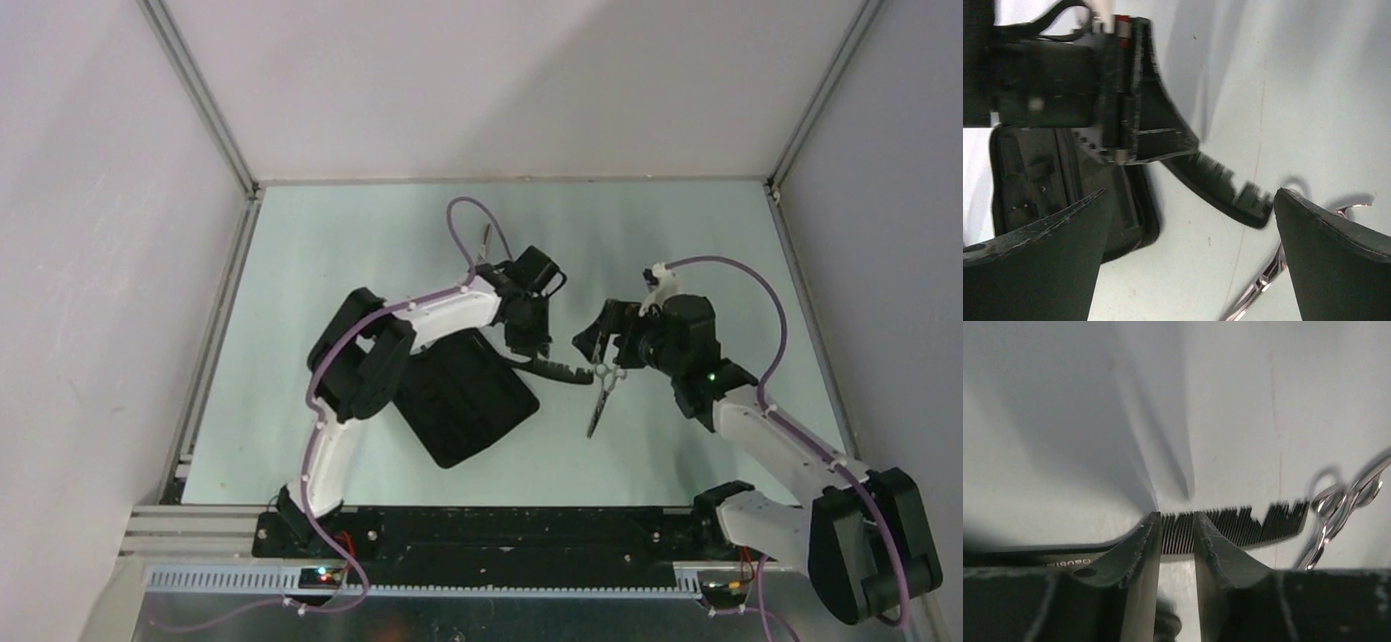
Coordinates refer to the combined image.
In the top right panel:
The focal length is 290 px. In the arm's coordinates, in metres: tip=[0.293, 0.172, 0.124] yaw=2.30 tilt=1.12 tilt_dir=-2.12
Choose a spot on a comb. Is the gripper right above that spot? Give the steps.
Comb: at (1222, 184)
Going straight down, the gripper lands at: (1260, 199)
Offset right in the image ~ -0.036 m
Offset up in the image ~ 0.014 m
Image right, in the arm's axes = (cos(yaw), sin(yaw)) = (cos(2.30), sin(2.30)) = (-0.666, 0.746)
Image up, in the arm's axes = (-sin(yaw), cos(yaw)) = (-0.746, -0.666)
Move = offset right * image right + offset up * image up = -0.036 * (-0.666, 0.746) + 0.014 * (-0.746, -0.666) = (0.014, -0.036) m
Goal = tip + move = (0.293, 0.172) + (0.014, -0.036) = (0.307, 0.136) m
Distance to move = sqrt(0.014**2 + (-0.036)**2) = 0.039 m
Lined up (within 0.02 m)? 0.039 >= 0.02, so no
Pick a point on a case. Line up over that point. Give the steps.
Case: at (1035, 181)
Going straight down, the gripper lands at: (1260, 199)
Offset right in the image ~ -0.284 m
Offset up in the image ~ 0.026 m
Image right, in the arm's axes = (cos(yaw), sin(yaw)) = (cos(2.30), sin(2.30)) = (-0.666, 0.746)
Image up, in the arm's axes = (-sin(yaw), cos(yaw)) = (-0.746, -0.666)
Move = offset right * image right + offset up * image up = -0.284 * (-0.666, 0.746) + 0.026 * (-0.746, -0.666) = (0.170, -0.229) m
Goal = tip + move = (0.293, 0.172) + (0.170, -0.229) = (0.463, -0.057) m
Distance to move = sqrt(0.170**2 + (-0.229)**2) = 0.285 m
Lined up already (within 0.02 m)? 0.285 >= 0.02, so no
